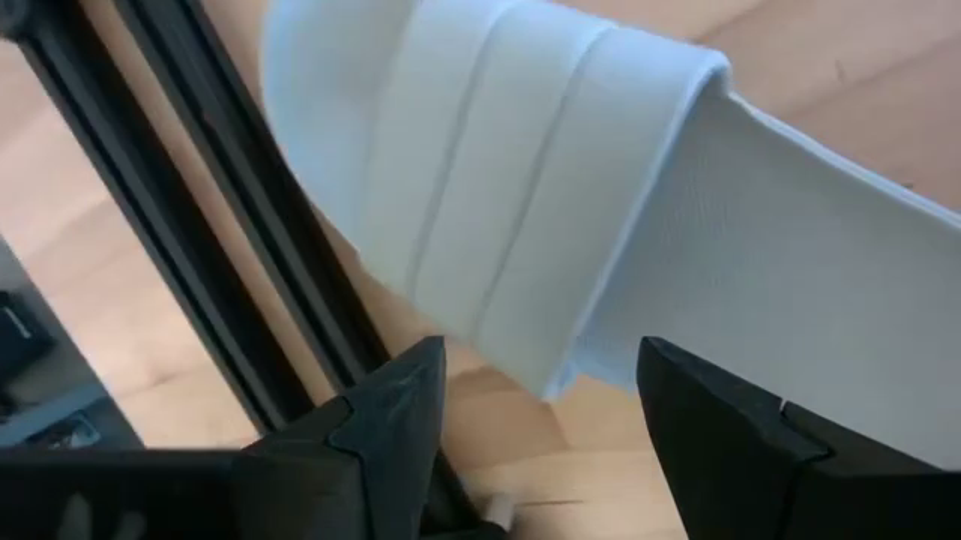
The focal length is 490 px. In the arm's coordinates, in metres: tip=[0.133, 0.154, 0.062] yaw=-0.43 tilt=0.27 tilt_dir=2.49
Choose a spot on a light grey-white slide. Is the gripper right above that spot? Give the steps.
Light grey-white slide: pixel (538, 162)
Going straight down, the gripper lands at: (545, 322)
Error right in the picture: about -0.003 m
Error up in the picture: about 0.043 m
Picture right, in the arm's axes = (cos(yaw), sin(yaw)) = (cos(-0.43), sin(-0.43)) = (0.909, -0.417)
Picture up, in the arm's axes = (-sin(yaw), cos(yaw)) = (0.417, 0.909)
Move = error right * picture right + error up * picture up = -0.003 * (0.909, -0.417) + 0.043 * (0.417, 0.909) = (0.015, 0.040) m
New position = tip + move = (0.133, 0.154) + (0.015, 0.040) = (0.148, 0.194) m
Distance to move = sqrt(0.015^2 + 0.040^2) = 0.043 m
Lined up (within 0.02 m)? 0.043 >= 0.02, so no
